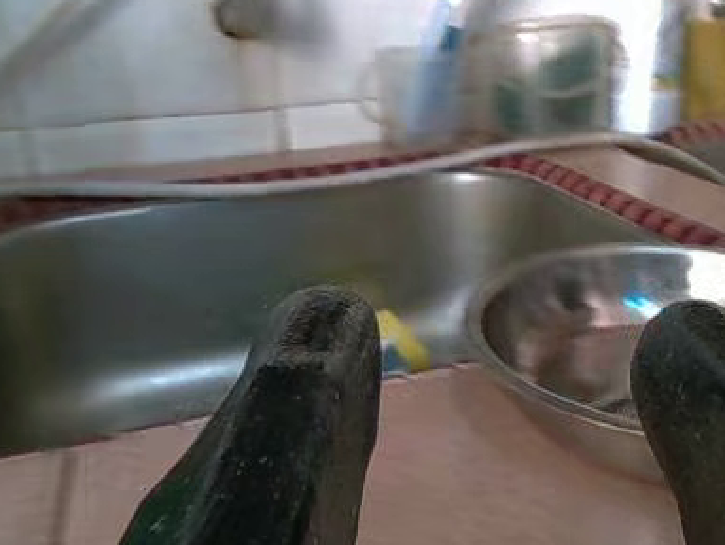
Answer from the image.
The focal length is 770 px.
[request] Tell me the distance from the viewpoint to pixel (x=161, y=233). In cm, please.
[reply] 54.6 centimeters
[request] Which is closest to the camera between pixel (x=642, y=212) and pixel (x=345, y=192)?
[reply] pixel (x=642, y=212)
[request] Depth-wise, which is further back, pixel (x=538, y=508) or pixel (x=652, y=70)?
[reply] pixel (x=652, y=70)
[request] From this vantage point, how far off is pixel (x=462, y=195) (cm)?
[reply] 59.4 centimeters
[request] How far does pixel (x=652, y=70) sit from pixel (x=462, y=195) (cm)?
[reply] 19.6 centimeters
